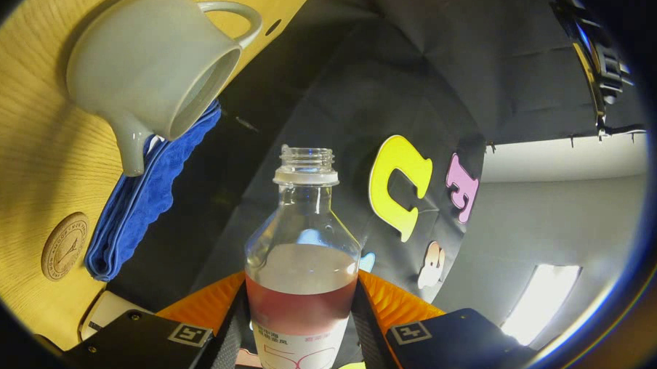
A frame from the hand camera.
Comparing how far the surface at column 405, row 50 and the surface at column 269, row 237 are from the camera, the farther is the surface at column 405, row 50.
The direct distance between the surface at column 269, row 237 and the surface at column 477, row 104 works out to 1.189 metres.
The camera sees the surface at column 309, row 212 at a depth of 0.106 metres.
